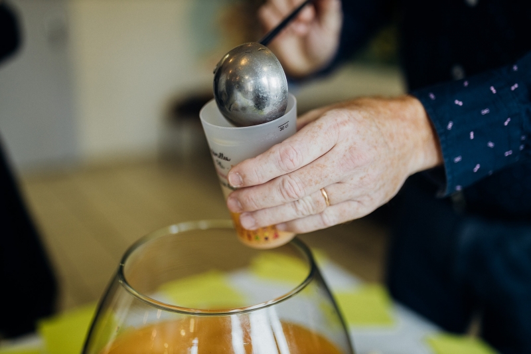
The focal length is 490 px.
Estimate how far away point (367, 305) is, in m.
0.827
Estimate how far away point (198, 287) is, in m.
0.729
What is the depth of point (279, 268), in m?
0.632
